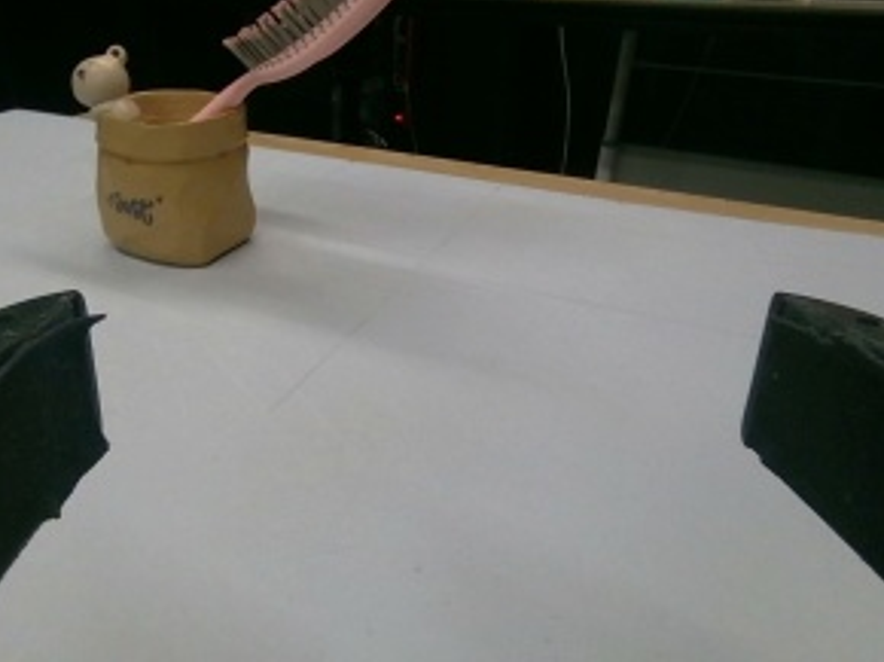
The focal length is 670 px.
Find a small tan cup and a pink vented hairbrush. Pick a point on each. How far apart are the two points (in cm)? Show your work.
Small tan cup: at (175, 196), depth ~ 32.8 cm
Pink vented hairbrush: at (327, 10), depth ~ 30.0 cm
Gap in the image plane ~ 11.1 cm
Depth gap = 32.8 - 30.0 = 2.8 cm
Distance = sqrt(gap in the image plane**2 + depth gap**2) = sqrt(11.1**2 + 2.8**2) = 11.4 cm
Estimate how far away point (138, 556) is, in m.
0.185
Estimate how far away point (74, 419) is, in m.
0.086
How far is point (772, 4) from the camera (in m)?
0.979
